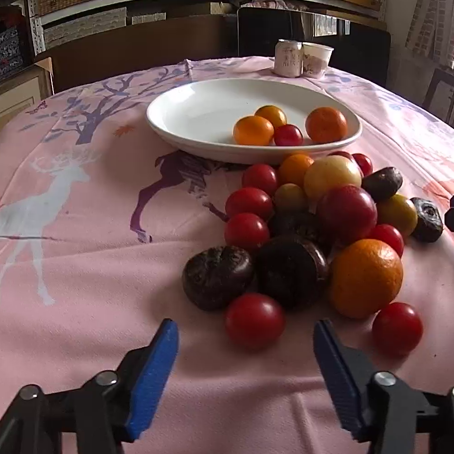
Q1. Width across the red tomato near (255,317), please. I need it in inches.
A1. 1.2 inches

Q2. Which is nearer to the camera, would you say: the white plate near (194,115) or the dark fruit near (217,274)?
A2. the dark fruit

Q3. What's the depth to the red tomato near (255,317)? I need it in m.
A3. 0.130 meters

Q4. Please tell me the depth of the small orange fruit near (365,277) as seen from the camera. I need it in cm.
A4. 13.2 centimeters

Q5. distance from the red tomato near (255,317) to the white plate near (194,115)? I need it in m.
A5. 0.300 meters

